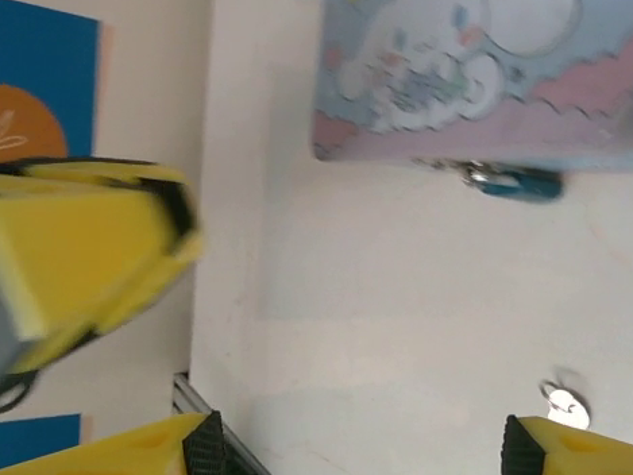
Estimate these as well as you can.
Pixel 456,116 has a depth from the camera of 176mm.
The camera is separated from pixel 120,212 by 132mm.
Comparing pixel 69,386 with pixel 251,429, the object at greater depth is pixel 69,386.
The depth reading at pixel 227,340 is 610mm.
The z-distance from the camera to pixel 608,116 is 126mm.
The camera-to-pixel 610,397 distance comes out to 196mm.
